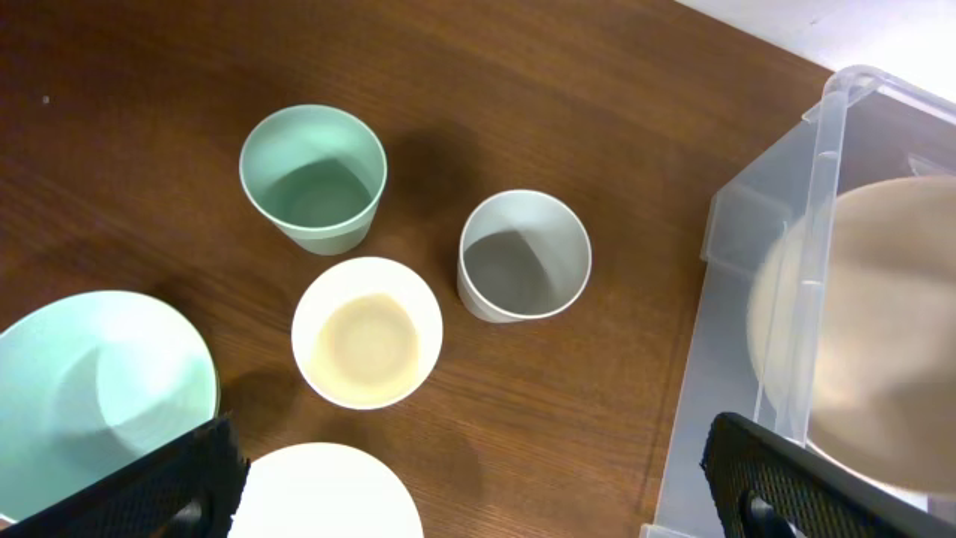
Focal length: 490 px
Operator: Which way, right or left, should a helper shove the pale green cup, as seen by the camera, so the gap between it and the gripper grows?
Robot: left
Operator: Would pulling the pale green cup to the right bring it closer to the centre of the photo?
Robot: yes
